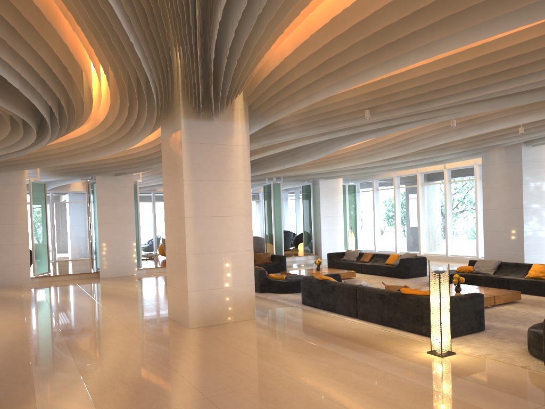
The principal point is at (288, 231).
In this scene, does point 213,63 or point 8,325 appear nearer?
point 213,63

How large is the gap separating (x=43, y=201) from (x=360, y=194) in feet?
44.1

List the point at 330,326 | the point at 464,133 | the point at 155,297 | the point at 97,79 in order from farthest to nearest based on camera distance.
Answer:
the point at 155,297, the point at 464,133, the point at 97,79, the point at 330,326

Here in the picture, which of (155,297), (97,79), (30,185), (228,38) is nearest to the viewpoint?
(228,38)

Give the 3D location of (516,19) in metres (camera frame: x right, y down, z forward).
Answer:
(2.15, -2.00, 4.45)

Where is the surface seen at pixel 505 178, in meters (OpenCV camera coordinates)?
(5.93, -1.47, 12.93)

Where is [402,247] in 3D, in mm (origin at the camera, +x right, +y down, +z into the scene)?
(4864, 693, 20272)

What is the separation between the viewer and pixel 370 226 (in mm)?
21998

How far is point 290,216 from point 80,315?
19.5 m

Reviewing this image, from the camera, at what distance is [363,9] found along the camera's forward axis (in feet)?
16.1

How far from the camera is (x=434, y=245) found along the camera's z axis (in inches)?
736

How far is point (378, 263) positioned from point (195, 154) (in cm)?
846

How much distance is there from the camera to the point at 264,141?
416 inches

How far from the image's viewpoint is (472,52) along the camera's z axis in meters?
6.29

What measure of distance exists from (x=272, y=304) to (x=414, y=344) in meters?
4.04

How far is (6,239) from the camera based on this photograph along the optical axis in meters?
15.1

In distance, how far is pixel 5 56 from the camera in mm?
5057

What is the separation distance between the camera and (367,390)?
483 cm

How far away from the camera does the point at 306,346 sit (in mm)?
6593

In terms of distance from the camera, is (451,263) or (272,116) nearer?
(272,116)

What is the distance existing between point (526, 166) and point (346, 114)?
6552 mm

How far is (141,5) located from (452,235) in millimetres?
15597

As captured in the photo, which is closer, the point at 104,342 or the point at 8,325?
the point at 104,342
